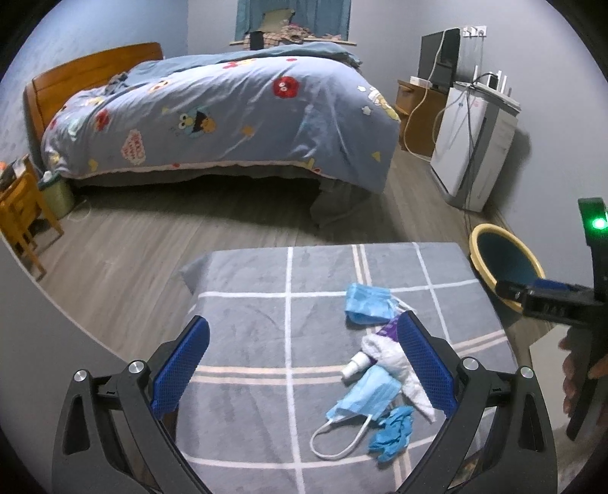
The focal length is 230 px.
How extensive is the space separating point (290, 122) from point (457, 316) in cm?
64.2

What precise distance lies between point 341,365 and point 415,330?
8.68 inches

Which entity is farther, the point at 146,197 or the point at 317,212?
the point at 146,197

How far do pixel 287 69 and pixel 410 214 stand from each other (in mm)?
731

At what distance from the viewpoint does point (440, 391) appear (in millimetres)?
63

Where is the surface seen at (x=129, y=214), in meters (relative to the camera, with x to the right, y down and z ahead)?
(-0.787, -0.162, 0.831)

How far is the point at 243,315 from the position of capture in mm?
321

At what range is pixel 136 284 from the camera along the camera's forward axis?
59.7cm

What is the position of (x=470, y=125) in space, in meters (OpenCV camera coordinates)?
(0.735, -0.552, 0.727)

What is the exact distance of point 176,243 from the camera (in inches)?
28.66

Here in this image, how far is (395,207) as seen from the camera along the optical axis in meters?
0.930

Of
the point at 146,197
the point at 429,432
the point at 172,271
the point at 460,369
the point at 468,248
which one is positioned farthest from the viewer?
the point at 146,197

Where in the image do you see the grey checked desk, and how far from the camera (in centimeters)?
(266, 274), 37.5 centimeters

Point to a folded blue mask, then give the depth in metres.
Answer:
[368, 302], 0.324 metres

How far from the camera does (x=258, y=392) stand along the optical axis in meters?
0.247

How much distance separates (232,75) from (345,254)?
66.0 cm

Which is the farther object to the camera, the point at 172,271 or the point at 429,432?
the point at 172,271

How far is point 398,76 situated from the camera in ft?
7.234

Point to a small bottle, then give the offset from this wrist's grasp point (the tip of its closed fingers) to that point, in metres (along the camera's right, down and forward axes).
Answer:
[355,365], offset (0.063, 0.107, 0.129)

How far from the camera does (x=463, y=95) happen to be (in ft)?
2.373

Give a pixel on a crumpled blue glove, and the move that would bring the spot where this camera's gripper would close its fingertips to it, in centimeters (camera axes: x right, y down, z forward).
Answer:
(394,428), offset (9.8, 15.8, 5.5)
